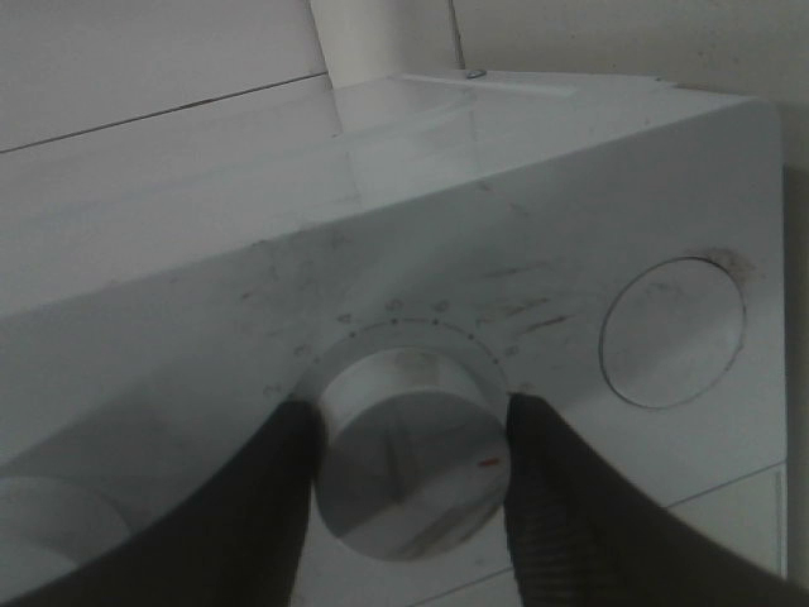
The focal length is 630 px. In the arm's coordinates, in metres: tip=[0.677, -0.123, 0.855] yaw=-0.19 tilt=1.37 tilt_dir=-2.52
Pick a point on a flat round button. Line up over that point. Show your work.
Flat round button: at (670, 331)
Where the gripper would land: (405, 442)
Gap right in the picture ≈ -0.009 m (measured in the arm's xy plane; from this camera angle, the point appears right of the landing spot)
Gap up in the picture ≈ -0.010 m (measured in the arm's xy plane; from this camera angle, the point appears above the landing spot)
Picture right, in the arm's axes = (cos(yaw), sin(yaw)) = (cos(-0.19), sin(-0.19)) = (0.982, -0.189)
Picture up, in the arm's axes = (-sin(yaw), cos(yaw)) = (0.189, 0.982)
Move = gap right · picture right + gap up · picture up = -0.009 · (0.982, -0.189) + (-0.010) · (0.189, 0.982) = (-0.011, -0.008) m
Goal = tip + move = (0.677, -0.123) + (-0.011, -0.008) = (0.666, -0.131) m
Length of the move = √((-0.011)² + (-0.008)²) = 0.014 m
Lined up to begin with (within 0.02 m)? 0.014 < 0.02, so yes
